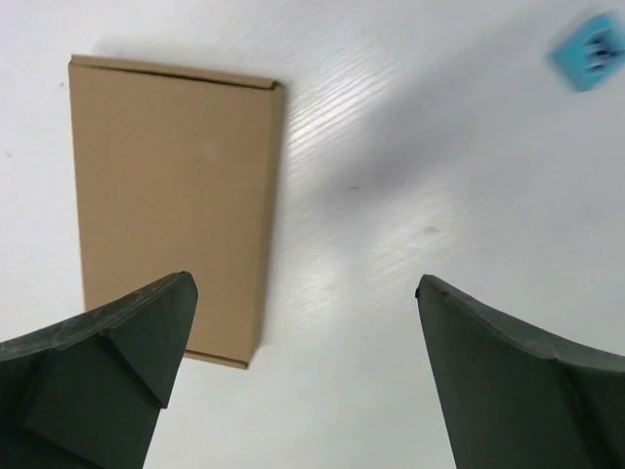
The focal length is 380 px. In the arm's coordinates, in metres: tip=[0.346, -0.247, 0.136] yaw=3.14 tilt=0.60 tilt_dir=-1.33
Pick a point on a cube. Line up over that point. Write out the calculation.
Cube: pixel (591, 51)
Where the gripper would land: (341, 207)
Error right in the image ≈ 0.135 m
Error up in the image ≈ 0.096 m
Image right, in the arm's axes = (cos(yaw), sin(yaw)) = (cos(3.14), sin(3.14)) = (-1.000, 0.002)
Image up, in the arm's axes = (-sin(yaw), cos(yaw)) = (-0.002, -1.000)
Move = error right * image right + error up * image up = 0.135 * (-1.000, 0.002) + 0.096 * (-0.002, -1.000) = (-0.135, -0.096) m
Target = tip + move = (0.346, -0.247) + (-0.135, -0.096) = (0.211, -0.343) m
Length of the move = sqrt((-0.135)^2 + (-0.096)^2) = 0.166 m
Already lined up (within 0.02 m)? 0.166 >= 0.02, so no
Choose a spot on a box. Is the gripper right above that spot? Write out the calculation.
Box: pixel (170, 194)
Where the gripper would land: (341, 207)
Error right in the image ≈ -0.110 m
Error up in the image ≈ 0.012 m
Image right, in the arm's axes = (cos(yaw), sin(yaw)) = (cos(3.14), sin(3.14)) = (-1.000, 0.002)
Image up, in the arm's axes = (-sin(yaw), cos(yaw)) = (-0.002, -1.000)
Move = error right * image right + error up * image up = -0.110 * (-1.000, 0.002) + 0.012 * (-0.002, -1.000) = (0.110, -0.012) m
Target = tip + move = (0.346, -0.247) + (0.110, -0.012) = (0.456, -0.259) m
Length of the move = sqrt(0.110^2 + (-0.012)^2) = 0.111 m
Lined up (within 0.02 m)? 0.111 >= 0.02, so no
